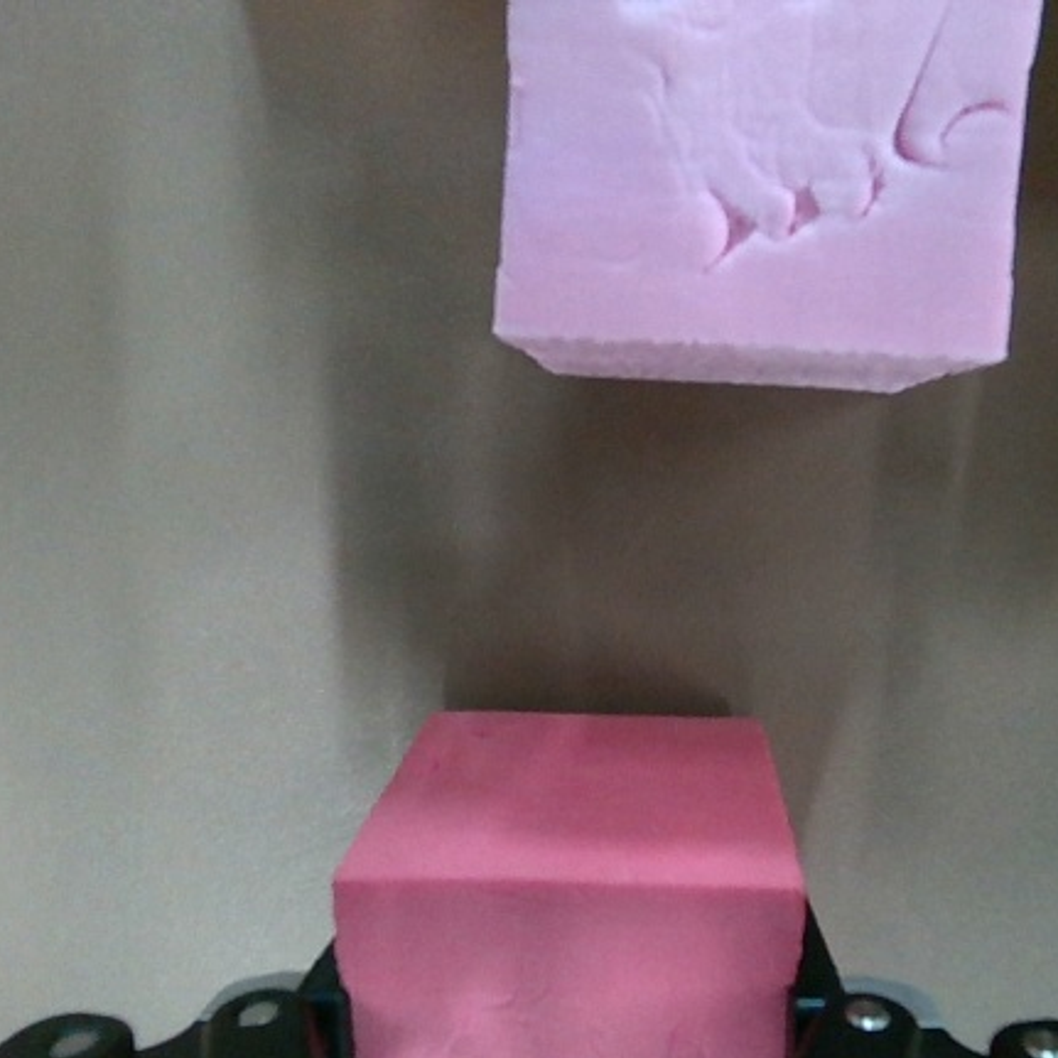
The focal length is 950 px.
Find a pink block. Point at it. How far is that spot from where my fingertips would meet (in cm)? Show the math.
Where the fingertips would meet: at (586, 959), depth ≈ 16.4 cm
Pink block: at (570, 894), depth ≈ 11.5 cm
Forward = object depth − fingertip depth = 11.5 − 16.4 = -4.9 cm
Right of the fingertips ≈ 0.1 cm
Down from the fingertips ≈ -2.7 cm
Straight-line distance = √(forward² + right² + down²) = √((-4.9)² + 0.1² + (-2.7)²) = 5.6 cm
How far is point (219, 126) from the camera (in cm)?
16.3
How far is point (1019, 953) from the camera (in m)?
0.181
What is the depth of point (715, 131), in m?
0.105
